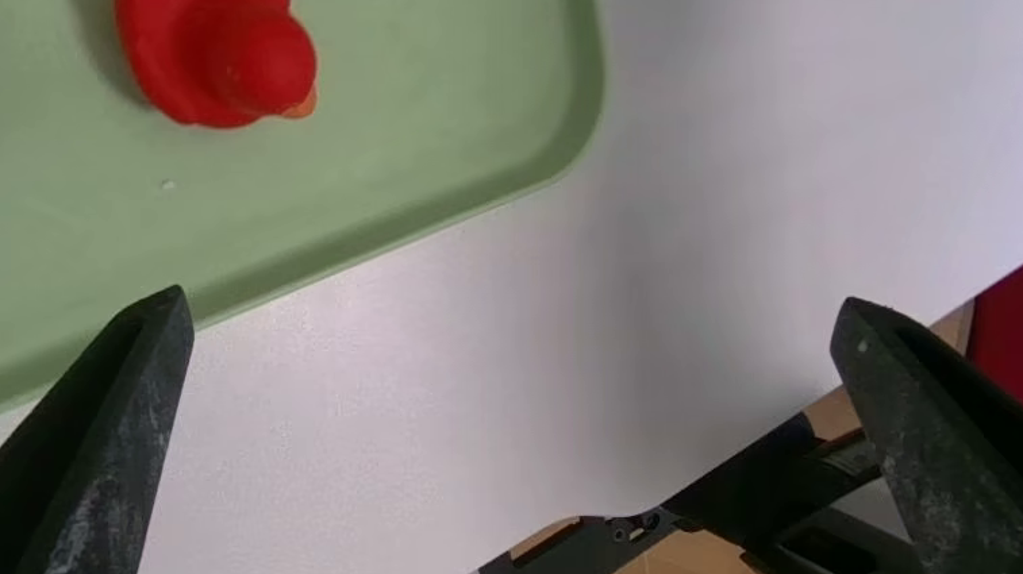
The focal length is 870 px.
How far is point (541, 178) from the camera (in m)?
0.301
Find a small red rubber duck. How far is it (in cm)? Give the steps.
Pixel: (211, 34)
Endpoints: (118, 31), (304, 31)
Size in the image = 304 − 118 = 186 px
Real size ≈ 4.5 cm
Distance = focal length × real size ÷ size in the image = 870 × 4.5 ÷ 186 = 21.0 cm
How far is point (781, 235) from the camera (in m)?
0.391
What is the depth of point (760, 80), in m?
0.357
